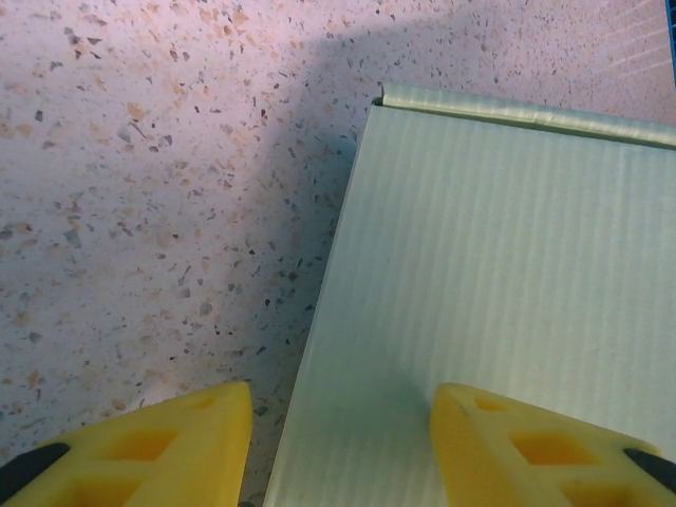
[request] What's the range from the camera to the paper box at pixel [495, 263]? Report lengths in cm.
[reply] 10.4 centimeters
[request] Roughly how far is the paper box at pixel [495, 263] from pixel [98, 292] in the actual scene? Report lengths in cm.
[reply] 9.6 centimeters
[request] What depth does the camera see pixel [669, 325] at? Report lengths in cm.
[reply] 9.8 centimeters
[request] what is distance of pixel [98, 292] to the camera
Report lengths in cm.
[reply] 9.5 centimeters
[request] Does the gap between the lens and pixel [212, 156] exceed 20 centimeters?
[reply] nope
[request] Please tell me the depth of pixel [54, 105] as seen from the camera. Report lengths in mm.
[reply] 91 millimeters
